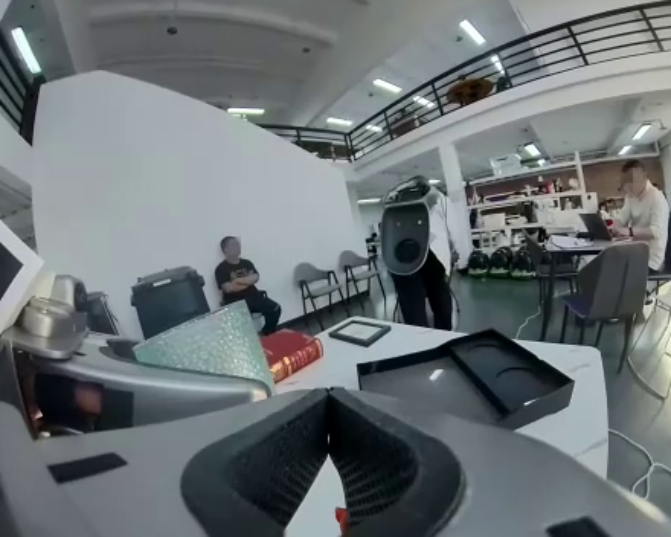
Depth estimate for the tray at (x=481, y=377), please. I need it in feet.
1.0 ft
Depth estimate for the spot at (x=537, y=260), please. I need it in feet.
5.5 ft
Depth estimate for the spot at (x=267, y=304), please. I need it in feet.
7.3 ft
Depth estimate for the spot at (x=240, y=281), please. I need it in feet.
7.4 ft
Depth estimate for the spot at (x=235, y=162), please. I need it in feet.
8.0 ft
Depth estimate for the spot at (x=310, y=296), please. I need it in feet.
8.8 ft
